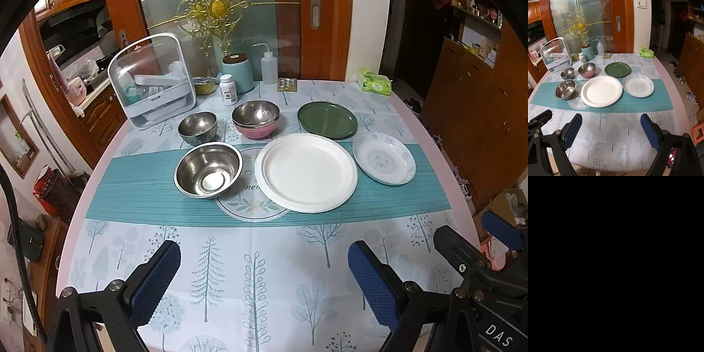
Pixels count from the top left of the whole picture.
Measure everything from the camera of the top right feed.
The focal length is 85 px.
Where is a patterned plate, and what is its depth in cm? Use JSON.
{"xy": [638, 86], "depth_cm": 45.8}
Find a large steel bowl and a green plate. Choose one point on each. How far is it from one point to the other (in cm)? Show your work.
Large steel bowl: at (565, 89), depth: about 48.2 cm
Green plate: at (618, 69), depth: about 57.6 cm
Difference in the image plane: about 36.2 cm
Depth difference = 57.6 - 48.2 = 9.4 cm
Straight-line distance = sqrt(difference in the image plane^2 + depth difference^2) = sqrt(36.2^2 + 9.4^2) = 37.4 cm
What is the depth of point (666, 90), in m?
0.426
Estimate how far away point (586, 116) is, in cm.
37.1
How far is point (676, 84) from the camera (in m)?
1.394
